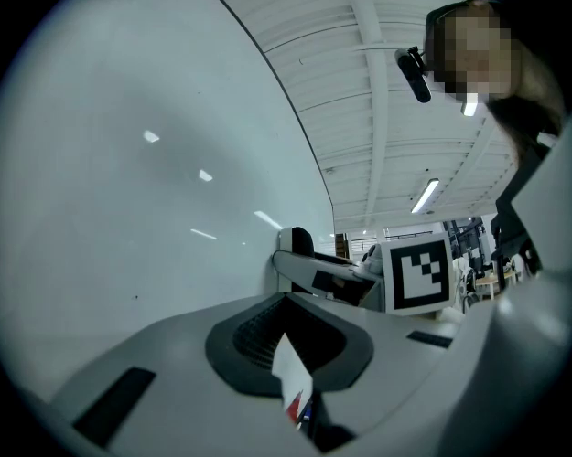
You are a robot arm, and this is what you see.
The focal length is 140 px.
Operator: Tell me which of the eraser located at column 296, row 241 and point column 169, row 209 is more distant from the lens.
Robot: the eraser located at column 296, row 241
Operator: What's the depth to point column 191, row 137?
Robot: about 0.087m
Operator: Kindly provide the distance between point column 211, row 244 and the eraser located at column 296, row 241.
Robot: about 0.109m
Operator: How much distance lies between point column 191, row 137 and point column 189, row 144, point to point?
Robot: about 0.008m
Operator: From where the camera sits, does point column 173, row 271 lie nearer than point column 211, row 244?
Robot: yes
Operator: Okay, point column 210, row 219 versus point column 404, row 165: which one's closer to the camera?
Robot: point column 210, row 219
